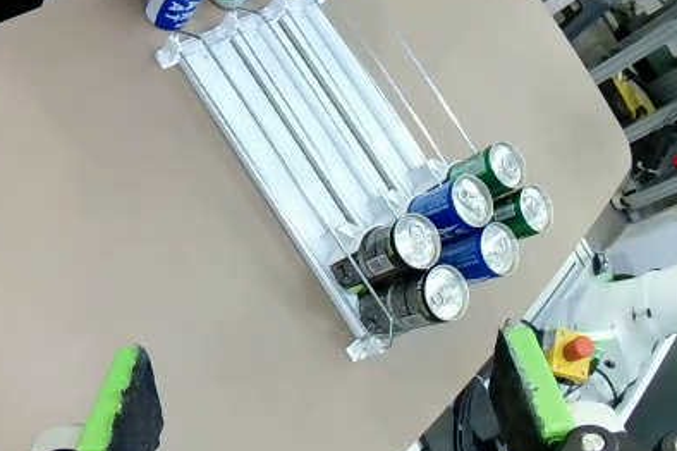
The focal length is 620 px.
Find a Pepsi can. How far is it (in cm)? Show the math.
Location: (487, 253)
Endpoints: (472, 235), (490, 278)
Apparent size = √((490 - 472)² + (278 - 235)²) = 47 px
Real size ≈ 4.5 cm
Depth = focal length · real size / apparent size = 620 · 4.5 / 47 = 59.4 cm
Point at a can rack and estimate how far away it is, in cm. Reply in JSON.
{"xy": [334, 159], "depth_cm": 68.1}
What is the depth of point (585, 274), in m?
1.03
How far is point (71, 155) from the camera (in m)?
0.56
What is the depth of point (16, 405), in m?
0.47
